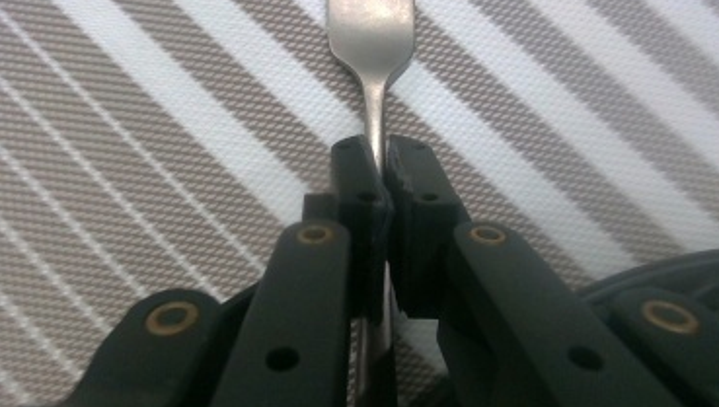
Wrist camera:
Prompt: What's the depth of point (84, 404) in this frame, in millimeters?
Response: 48 mm

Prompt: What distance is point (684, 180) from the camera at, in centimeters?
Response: 11.5 cm

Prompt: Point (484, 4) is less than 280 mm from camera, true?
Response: yes

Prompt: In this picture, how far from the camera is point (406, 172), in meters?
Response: 0.090 m

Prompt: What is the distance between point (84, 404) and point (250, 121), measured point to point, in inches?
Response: 3.0 in

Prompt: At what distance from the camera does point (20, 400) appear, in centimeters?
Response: 9.9 cm

